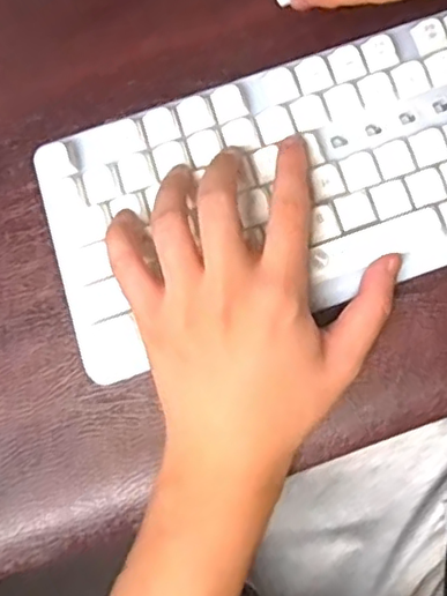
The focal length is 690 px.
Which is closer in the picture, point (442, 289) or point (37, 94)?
point (442, 289)

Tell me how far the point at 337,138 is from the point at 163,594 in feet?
0.705

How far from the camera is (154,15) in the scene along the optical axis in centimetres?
39.2

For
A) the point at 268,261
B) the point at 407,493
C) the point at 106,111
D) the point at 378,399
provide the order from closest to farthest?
the point at 268,261, the point at 378,399, the point at 106,111, the point at 407,493

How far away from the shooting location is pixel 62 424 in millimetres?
369

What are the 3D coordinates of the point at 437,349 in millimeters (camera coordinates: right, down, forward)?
(106, 24, 347)

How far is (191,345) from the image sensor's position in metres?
0.316

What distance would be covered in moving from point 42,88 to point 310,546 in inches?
14.59

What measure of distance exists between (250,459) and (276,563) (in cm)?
26.8

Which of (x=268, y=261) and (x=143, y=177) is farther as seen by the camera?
(x=143, y=177)

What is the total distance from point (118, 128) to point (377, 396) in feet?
0.614

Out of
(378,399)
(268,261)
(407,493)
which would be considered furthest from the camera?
(407,493)

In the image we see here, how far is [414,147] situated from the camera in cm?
33.8

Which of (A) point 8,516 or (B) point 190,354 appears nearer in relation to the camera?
(B) point 190,354

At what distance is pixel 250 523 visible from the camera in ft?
1.043

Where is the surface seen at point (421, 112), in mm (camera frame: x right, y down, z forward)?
(102, -95, 340)

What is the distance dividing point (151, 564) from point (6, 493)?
0.308 feet

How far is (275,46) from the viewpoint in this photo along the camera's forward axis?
38.1cm

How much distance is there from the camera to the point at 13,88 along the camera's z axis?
0.395m

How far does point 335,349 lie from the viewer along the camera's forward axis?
326 millimetres

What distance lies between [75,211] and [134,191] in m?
0.031

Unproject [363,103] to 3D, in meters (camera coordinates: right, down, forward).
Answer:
(0.073, -0.101, 0.345)

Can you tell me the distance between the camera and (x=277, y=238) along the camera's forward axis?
31.0 centimetres
